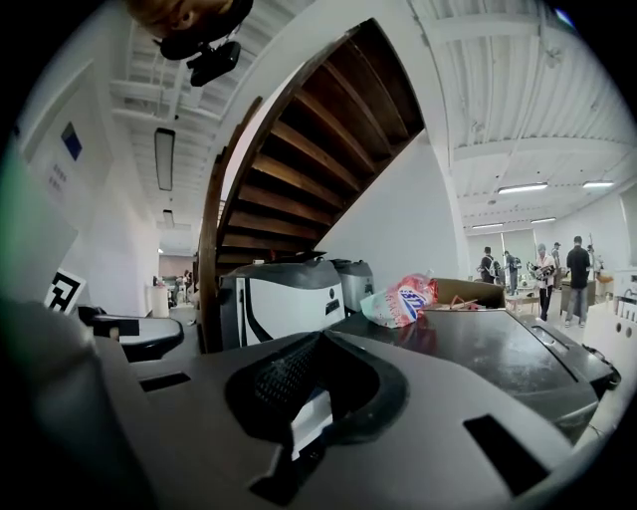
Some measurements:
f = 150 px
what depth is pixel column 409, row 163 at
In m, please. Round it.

1.4

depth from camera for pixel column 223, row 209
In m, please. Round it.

1.3

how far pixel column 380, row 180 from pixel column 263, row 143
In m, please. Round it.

1.3

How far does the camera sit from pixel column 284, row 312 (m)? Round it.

0.6

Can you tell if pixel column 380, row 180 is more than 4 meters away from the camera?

No

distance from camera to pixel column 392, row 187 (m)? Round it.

1.6

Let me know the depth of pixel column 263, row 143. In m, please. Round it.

0.9

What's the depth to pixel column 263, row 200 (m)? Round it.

1.3

